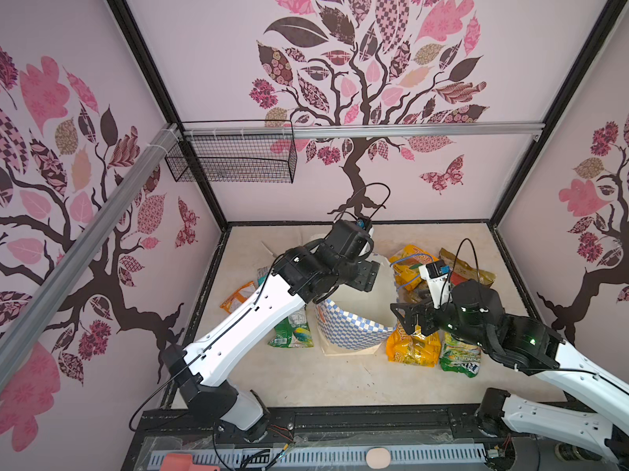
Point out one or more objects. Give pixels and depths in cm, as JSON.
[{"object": "green yellow snack bag", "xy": [454, 355], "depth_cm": 85.3}, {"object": "black base rail", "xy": [166, 429], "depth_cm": 77.2}, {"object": "grey cable duct", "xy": [156, 459], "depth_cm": 72.1}, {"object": "metal tongs", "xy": [268, 250], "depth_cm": 112.3}, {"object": "black wire basket", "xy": [220, 159], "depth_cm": 124.2}]
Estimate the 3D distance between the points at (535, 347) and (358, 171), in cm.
83.5
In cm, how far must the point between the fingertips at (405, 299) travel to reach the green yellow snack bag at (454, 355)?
32.7
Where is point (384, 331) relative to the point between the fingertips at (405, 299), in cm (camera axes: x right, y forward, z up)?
-4.7, 1.9, -8.1
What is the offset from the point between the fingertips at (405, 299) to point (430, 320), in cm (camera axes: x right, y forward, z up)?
3.3, -9.3, -2.7
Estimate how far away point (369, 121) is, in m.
0.943
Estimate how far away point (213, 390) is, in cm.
41.0
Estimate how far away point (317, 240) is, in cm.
51.2
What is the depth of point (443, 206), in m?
1.212
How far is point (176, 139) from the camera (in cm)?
89.1
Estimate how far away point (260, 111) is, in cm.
90.6
